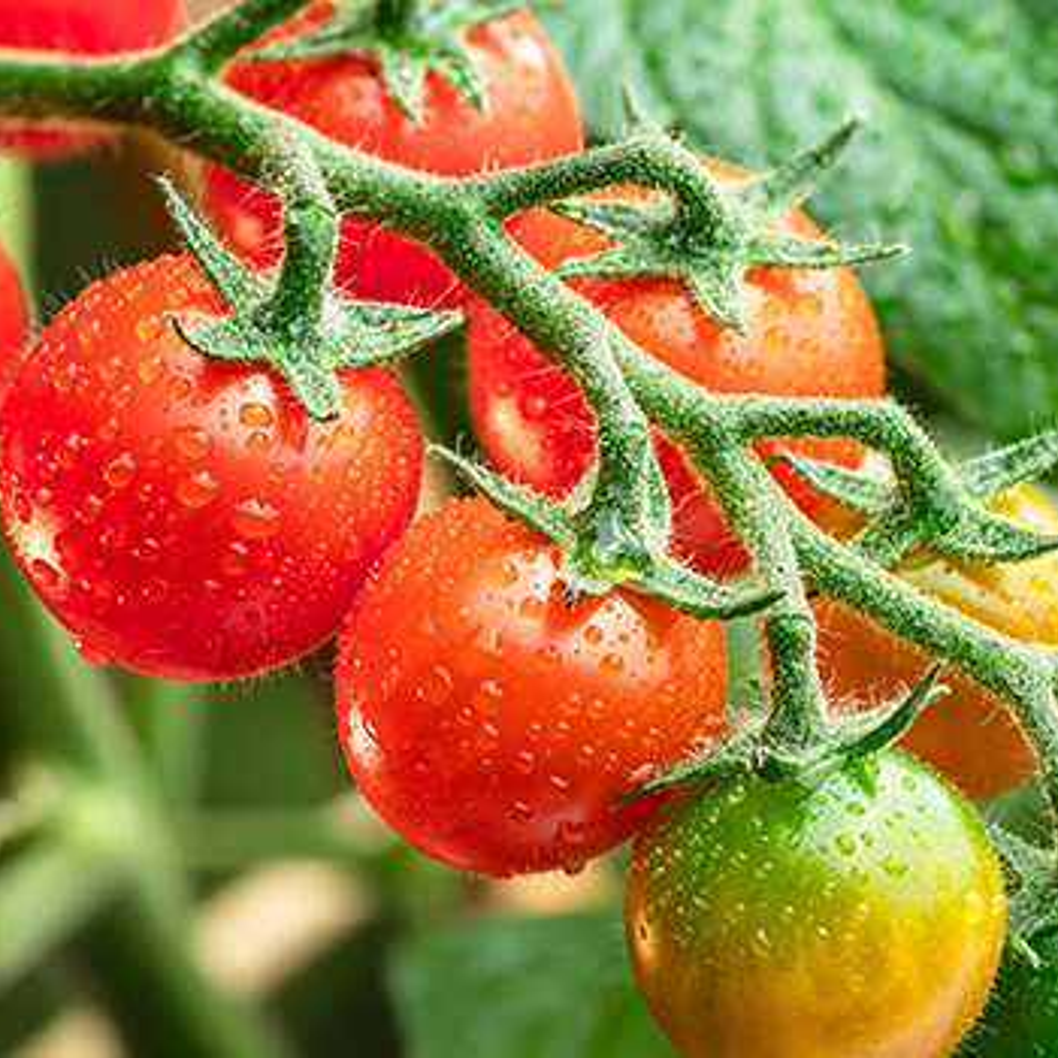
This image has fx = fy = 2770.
What depth does the camera see the spot at pixel <784, 68> at?
approx. 25 cm
From the yellow-orange tomato at <993, 603>, how far is the ripe red tomato at <191, 485>?
approx. 5 cm
What's the distance from my viewpoint to the ripe red tomato at <191, 485>?
approx. 18 cm
Along the viewing direction, how far away is the yellow-orange tomato at <993, 603>?
approx. 19 cm
Which one is deeper in the image, the spot at pixel <996, 309> or the spot at pixel <457, 702>?
the spot at pixel <996, 309>
